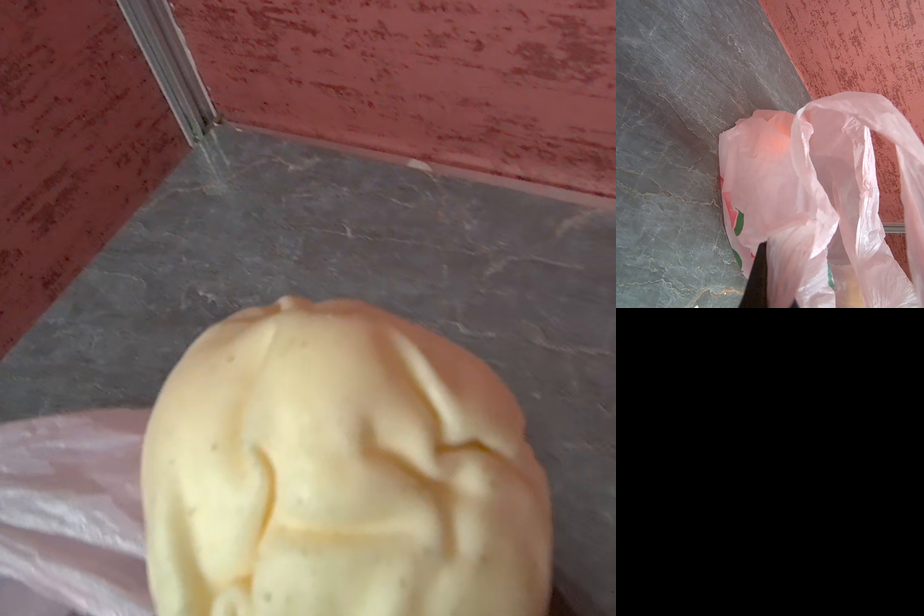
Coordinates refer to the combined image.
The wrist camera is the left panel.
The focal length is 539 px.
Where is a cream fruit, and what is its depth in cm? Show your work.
Location: (343, 525)
Edges: (145, 537), (551, 537)
Size in pixels = 551 − 145 = 406 px
Actual size ≈ 5.7 cm
Distance from the camera = focal length × actual size ÷ size in pixels = 539 × 5.7 ÷ 406 = 7.6 cm
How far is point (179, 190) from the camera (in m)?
0.588
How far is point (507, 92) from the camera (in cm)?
45.3
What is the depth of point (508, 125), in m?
0.478
